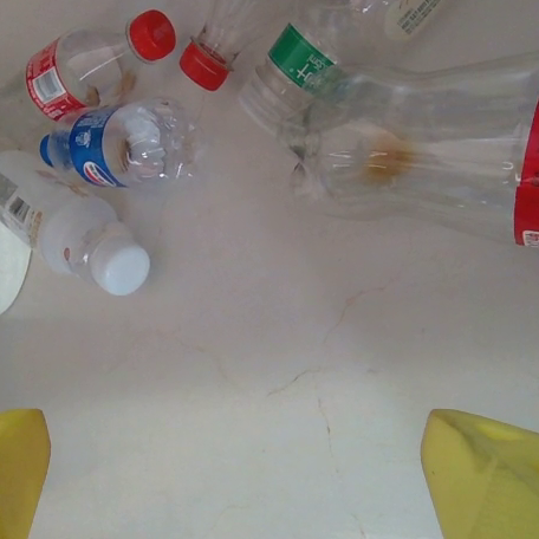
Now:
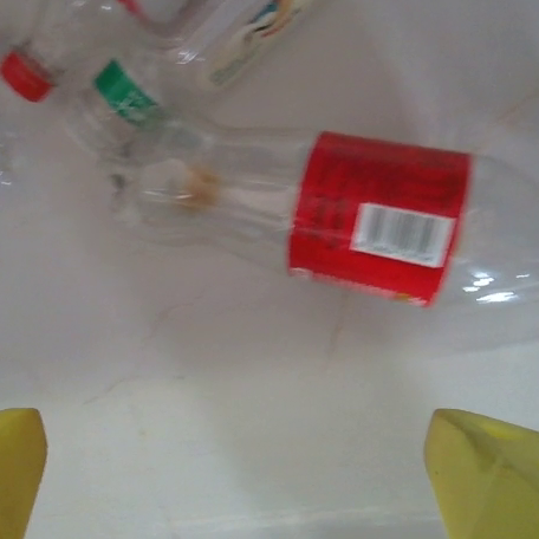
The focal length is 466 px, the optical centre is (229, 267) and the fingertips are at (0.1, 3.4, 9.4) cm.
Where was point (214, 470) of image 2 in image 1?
[415, 482]
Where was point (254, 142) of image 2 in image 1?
[461, 82]
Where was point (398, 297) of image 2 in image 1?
out of view
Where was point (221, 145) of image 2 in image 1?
[418, 94]
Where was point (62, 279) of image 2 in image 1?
[243, 265]
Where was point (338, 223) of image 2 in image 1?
out of view
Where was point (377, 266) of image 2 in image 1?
out of view
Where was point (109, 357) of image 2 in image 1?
[292, 347]
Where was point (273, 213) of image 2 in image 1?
[491, 164]
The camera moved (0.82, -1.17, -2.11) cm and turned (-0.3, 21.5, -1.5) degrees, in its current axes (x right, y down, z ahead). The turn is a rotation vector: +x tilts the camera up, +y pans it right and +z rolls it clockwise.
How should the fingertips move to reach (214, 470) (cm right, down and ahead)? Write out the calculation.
Match in image 1: (415, 482)
Lens distortion: small, but the shift is too small to rely on once the turn is undone
Depth ~ 27.7 cm
Right of the camera = (x - centre x) * depth / focal length = (214 - 229) * 27.7 / 466 = -0.9 cm
Down from the camera = (y - centre y) * depth / focal length = (470 - 267) * 27.7 / 466 = 12.1 cm
Offset = (right, down, depth) - fingertips = (-0.9, 12.1, 27.7) - (0.1, 3.4, 9.4) = (-1.0, 8.7, 18.3) cm
Between the fingers? no
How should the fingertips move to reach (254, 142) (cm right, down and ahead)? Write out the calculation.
Match in image 1: (461, 82)
Lens distortion: small
Without the rotation = (461, 82) rotated by (0.3, -21.5, 1.5) degrees = (274, 102)
Disparity in y = 102 - 142 = -40 px
Pixels from centre = 102 - 267 = -165 px
Depth = (focal length * move down - pixels from centre * move ahead) / disparity = (466 * (-1.17) - (-165) * (-2.11)) / (-40) = (-545.22 - 348.15) / (-40) = -893.37 / (-40) = 22.3 cm
Right of the camera = (x - centre x) * depth / focal length = (254 - 229) * 22.3 / 466 = 1.2 cm
Down from the camera = (y - centre y) * depth / focal length = (142 - 267) * 22.3 / 466 = -6.0 cm
Offset = (right, down, depth) - fingertips = (1.2, -6.0, 22.3) - (0.1, 3.4, 9.4) = (1.1, -9.4, 12.9) cm
Between the fingers? no
